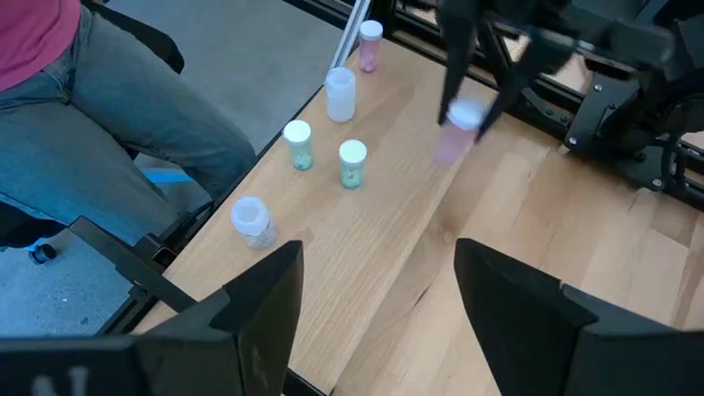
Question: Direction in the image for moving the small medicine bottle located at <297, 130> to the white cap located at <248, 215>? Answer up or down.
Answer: down

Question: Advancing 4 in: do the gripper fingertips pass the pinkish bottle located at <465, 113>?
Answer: no

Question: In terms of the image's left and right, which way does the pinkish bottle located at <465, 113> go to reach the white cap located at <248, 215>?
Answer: left

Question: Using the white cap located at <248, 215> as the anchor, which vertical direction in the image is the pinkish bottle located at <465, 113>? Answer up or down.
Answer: up

